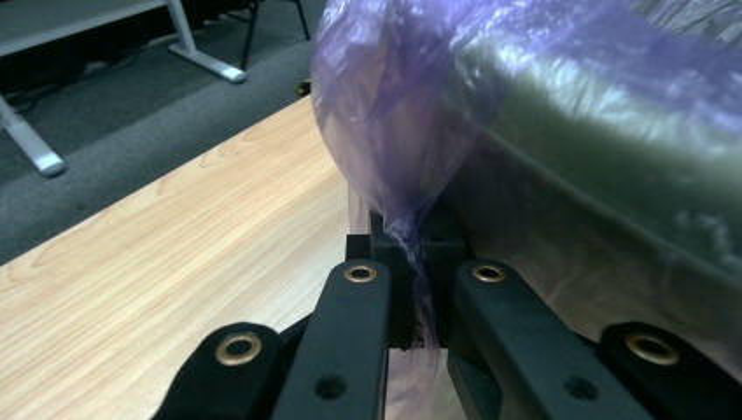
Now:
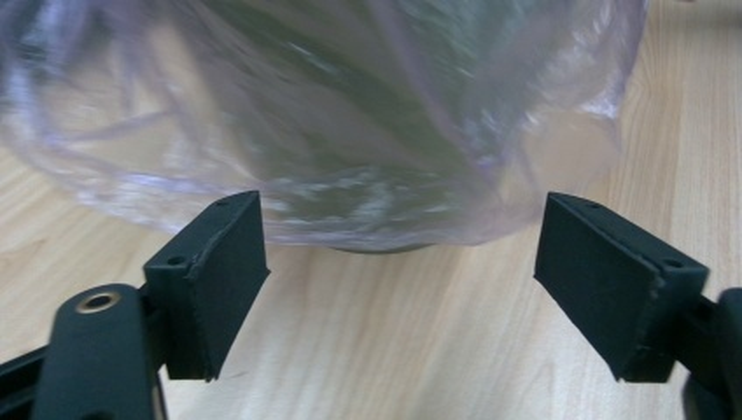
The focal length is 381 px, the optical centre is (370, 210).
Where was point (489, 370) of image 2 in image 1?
out of view
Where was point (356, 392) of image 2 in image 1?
out of view
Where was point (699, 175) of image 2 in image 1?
out of view
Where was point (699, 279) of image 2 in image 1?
on the gripper
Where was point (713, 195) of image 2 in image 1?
out of view
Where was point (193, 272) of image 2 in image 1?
on the gripper
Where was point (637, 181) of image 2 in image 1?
out of view
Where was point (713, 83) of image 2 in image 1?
out of view
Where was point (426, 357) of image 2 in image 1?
out of view
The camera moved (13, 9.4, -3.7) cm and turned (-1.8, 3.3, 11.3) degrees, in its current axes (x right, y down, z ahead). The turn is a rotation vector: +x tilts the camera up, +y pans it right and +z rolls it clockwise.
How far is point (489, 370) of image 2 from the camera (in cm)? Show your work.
Match in image 1: out of view, so can't triangulate
Estimated depth: about 17.1 cm
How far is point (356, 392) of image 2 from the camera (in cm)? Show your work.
Match in image 1: out of view, so can't triangulate
Estimated depth: about 16.8 cm
